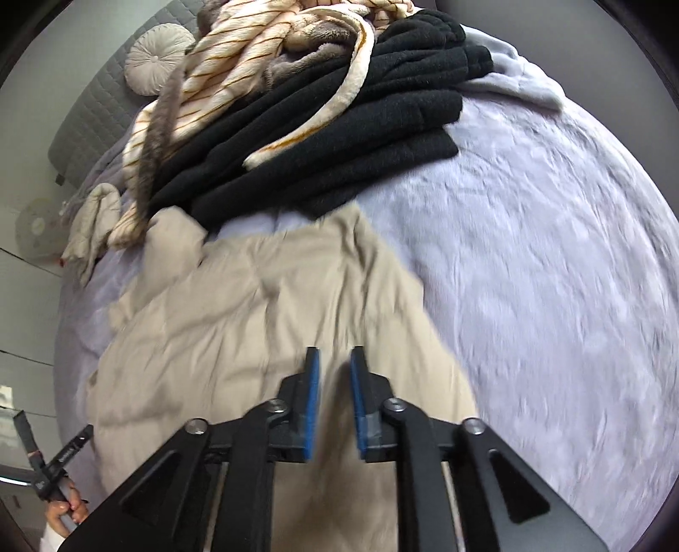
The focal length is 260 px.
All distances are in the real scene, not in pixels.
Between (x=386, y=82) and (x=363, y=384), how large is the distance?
261 mm

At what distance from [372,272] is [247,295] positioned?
3.17 inches

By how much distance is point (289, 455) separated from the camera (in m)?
0.063

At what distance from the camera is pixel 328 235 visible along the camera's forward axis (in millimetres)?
171

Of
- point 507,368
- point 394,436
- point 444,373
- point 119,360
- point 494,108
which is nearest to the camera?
point 394,436

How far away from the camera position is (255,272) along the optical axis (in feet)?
0.560

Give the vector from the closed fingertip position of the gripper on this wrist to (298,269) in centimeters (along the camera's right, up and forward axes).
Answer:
(-2.2, 4.7, 3.0)

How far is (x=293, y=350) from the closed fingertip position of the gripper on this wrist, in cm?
2.3

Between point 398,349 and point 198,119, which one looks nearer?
point 398,349

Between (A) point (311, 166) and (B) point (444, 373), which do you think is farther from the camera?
(A) point (311, 166)

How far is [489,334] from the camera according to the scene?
15.7 centimetres

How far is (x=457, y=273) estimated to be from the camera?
17.9 cm

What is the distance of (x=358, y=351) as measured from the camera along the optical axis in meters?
0.112

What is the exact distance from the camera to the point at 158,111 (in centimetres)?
18.7

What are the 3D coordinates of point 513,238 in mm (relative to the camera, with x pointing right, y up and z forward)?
(142, 38, 167)

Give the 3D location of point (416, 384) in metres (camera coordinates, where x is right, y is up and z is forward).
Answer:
(0.040, -0.047, 0.114)

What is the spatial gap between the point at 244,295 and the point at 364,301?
77mm

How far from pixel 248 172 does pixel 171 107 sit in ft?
0.431

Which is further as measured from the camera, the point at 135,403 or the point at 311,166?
the point at 311,166

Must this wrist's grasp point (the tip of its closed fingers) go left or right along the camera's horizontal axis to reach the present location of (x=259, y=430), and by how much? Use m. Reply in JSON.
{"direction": "left", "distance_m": 0.022}

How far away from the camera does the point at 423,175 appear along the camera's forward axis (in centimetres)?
21.6

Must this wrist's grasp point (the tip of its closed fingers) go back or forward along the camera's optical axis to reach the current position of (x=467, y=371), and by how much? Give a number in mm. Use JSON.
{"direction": "forward", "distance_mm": 27}

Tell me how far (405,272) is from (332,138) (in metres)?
0.141

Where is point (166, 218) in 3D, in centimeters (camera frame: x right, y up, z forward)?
(-16.3, 6.7, 21.2)

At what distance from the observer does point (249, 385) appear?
5.09 inches

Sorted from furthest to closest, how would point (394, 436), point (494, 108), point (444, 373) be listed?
point (494, 108) > point (444, 373) > point (394, 436)

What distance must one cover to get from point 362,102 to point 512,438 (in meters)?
0.310
